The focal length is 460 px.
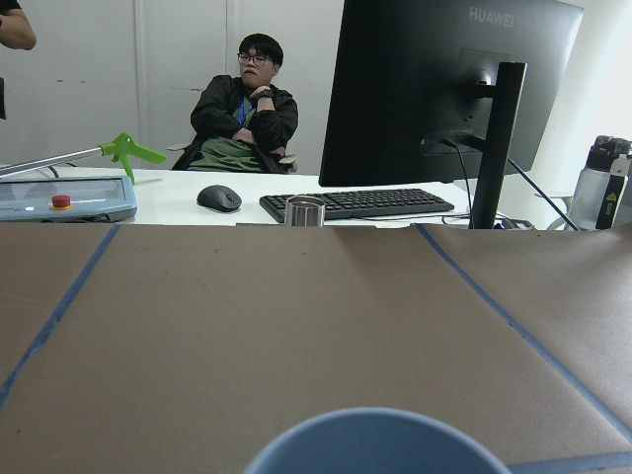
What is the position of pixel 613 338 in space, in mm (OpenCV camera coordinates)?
(273, 95, 419)

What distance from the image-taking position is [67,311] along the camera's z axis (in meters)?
0.385

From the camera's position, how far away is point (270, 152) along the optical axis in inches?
80.91

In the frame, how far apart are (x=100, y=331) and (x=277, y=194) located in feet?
2.539

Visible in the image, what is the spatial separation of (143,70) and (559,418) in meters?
2.400

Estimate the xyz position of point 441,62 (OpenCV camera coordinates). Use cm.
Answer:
(18.9, -26.3, 69.3)

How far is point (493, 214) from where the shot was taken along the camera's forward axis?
2.494 ft

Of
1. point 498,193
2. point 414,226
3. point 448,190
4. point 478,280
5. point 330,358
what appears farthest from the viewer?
point 448,190

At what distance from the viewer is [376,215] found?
1.016m

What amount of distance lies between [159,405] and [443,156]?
24.84 inches

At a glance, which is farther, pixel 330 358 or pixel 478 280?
pixel 478 280

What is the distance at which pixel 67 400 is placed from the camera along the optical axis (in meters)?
0.291

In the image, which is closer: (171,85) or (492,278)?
(492,278)

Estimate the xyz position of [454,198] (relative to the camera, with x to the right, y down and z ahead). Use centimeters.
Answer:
(35.1, -9.3, 116.8)

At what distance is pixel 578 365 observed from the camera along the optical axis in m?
0.372

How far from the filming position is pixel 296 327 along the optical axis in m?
0.391

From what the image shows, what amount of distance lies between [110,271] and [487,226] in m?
0.579

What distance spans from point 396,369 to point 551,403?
4.37 inches

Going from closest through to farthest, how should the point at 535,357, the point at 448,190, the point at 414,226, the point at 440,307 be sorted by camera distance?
the point at 535,357, the point at 440,307, the point at 414,226, the point at 448,190

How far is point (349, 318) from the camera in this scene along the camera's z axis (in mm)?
412

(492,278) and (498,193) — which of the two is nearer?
(492,278)

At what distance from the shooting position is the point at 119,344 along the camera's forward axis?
350 mm

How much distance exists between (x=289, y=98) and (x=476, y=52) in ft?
4.979
